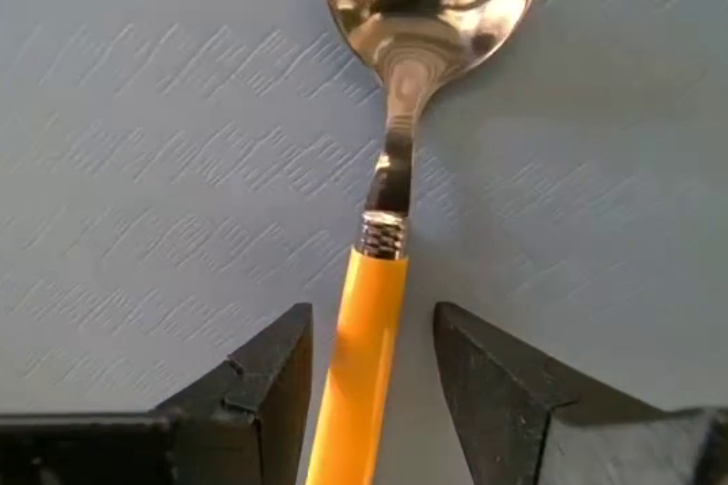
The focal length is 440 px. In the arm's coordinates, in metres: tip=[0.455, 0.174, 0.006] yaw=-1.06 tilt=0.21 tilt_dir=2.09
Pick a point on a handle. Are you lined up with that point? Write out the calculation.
Handle: at (358, 378)
Spot straight below the gripper: (380, 319)
Error right in the image ≈ -0.004 m
Error up in the image ≈ -0.011 m
Image right, in the arm's axes = (cos(yaw), sin(yaw)) = (cos(-1.06), sin(-1.06)) = (0.489, -0.872)
Image up, in the arm's axes = (-sin(yaw), cos(yaw)) = (0.872, 0.489)
Move = error right · image right + error up · image up = -0.004 · (0.489, -0.872) + (-0.011) · (0.872, 0.489) = (-0.012, -0.002) m
Target = tip + move = (0.455, 0.174) + (-0.012, -0.002) = (0.443, 0.172) m
Distance to move = √((-0.012)² + (-0.002)²) = 0.012 m
Lined up (within 0.02 m)? 0.012 < 0.02, so yes
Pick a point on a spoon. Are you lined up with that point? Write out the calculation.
Spoon: at (425, 39)
Spot straight below the gripper: (380, 319)
Error right in the image ≈ 0.006 m
Error up in the image ≈ 0.063 m
Image right, in the arm's axes = (cos(yaw), sin(yaw)) = (cos(-1.06), sin(-1.06)) = (0.489, -0.872)
Image up, in the arm's axes = (-sin(yaw), cos(yaw)) = (0.872, 0.489)
Move = error right · image right + error up · image up = 0.006 · (0.489, -0.872) + 0.063 · (0.872, 0.489) = (0.058, 0.026) m
Target = tip + move = (0.455, 0.174) + (0.058, 0.026) = (0.513, 0.200) m
Distance to move = √(0.058² + 0.026²) = 0.064 m
Lined up (within 0.02 m)? 0.064 ≥ 0.02, so no
